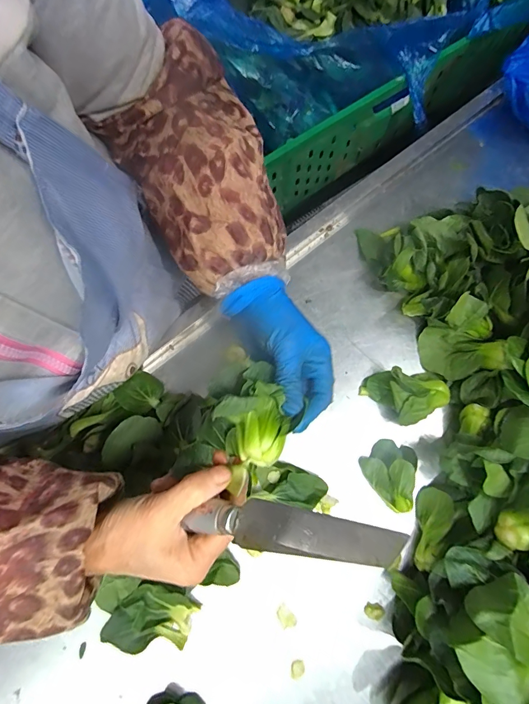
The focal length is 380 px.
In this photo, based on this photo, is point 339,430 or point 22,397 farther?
point 339,430

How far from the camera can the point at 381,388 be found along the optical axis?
1.448 feet

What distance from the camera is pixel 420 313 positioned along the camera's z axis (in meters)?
0.434

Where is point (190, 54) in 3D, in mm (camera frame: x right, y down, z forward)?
(-57, -230, 280)

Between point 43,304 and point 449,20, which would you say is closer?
point 43,304

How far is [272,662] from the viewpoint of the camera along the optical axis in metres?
0.398

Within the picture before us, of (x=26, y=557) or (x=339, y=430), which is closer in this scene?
(x=26, y=557)

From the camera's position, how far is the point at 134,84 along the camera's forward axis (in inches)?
10.81

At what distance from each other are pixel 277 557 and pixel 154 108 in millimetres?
439

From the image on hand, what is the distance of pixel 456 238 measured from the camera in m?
0.426

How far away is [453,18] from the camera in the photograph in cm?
55.1

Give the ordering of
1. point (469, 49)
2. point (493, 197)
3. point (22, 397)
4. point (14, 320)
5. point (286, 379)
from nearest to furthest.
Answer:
point (14, 320)
point (22, 397)
point (286, 379)
point (493, 197)
point (469, 49)

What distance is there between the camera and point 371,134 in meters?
0.663

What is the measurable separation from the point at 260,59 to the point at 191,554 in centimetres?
60.7

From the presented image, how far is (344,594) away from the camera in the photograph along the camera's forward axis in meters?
0.412

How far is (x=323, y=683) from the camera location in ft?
1.283

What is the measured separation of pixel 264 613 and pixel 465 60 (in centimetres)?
91.4

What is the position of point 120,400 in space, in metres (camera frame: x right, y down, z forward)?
(-0.155, 0.051, 0.420)

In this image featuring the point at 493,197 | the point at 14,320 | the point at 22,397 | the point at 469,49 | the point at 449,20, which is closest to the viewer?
the point at 14,320

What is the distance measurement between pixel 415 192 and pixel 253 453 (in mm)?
430

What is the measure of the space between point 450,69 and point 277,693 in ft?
3.095

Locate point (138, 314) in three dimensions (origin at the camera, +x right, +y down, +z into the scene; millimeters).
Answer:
(-123, -38, 377)

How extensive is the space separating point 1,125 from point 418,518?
464 millimetres
